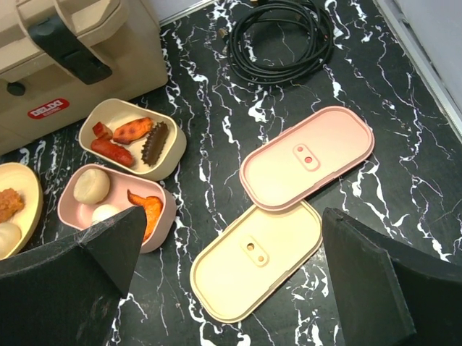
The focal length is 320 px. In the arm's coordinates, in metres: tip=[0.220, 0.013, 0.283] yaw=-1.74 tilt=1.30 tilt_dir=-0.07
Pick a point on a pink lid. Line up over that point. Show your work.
Pink lid: pixel (326, 144)
Where the gripper would land: (306, 274)
Offset right in the picture ≈ 0.043 m
Offset up in the picture ≈ 0.170 m
Picture right, in the arm's axes = (cos(yaw), sin(yaw)) = (cos(-1.74), sin(-1.74)) = (-0.168, -0.986)
Picture up, in the arm's axes = (-sin(yaw), cos(yaw)) = (0.986, -0.168)
Move = offset right × picture right + offset up × picture up = 0.043 × (-0.168, -0.986) + 0.170 × (0.986, -0.168) = (0.160, -0.071) m
Goal = tip + move = (0.220, 0.013) + (0.160, -0.071) = (0.380, -0.058) m
Distance to move = √(0.160² + (-0.071)²) = 0.175 m
Lined up to begin with (within 0.02 m)? 0.175 ≥ 0.02, so no
